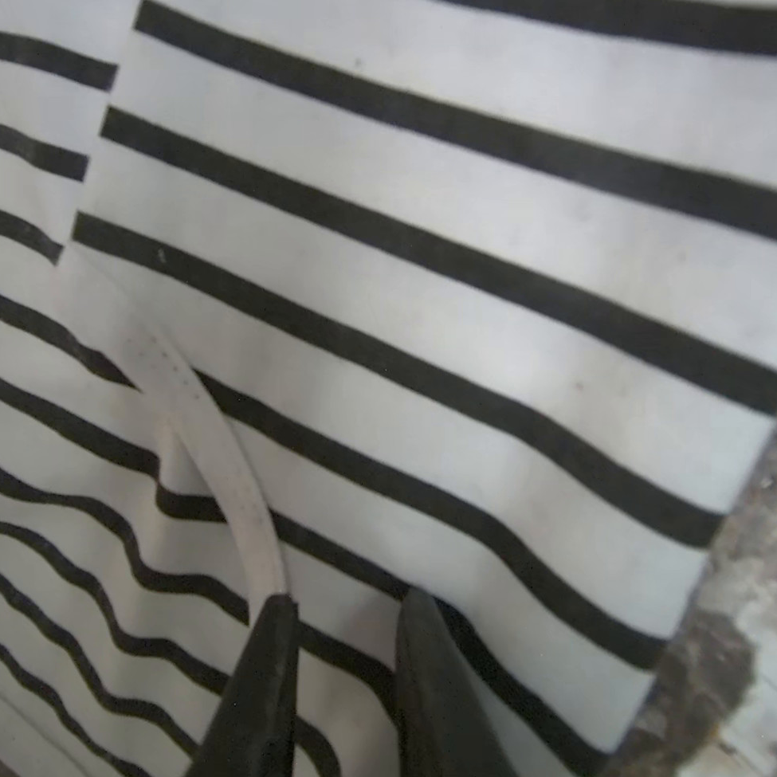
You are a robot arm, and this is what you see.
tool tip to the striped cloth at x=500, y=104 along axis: 2.1 centimeters
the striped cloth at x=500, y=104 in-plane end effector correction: 2.3 centimeters right and 7.9 centimeters up
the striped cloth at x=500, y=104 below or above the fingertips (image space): above
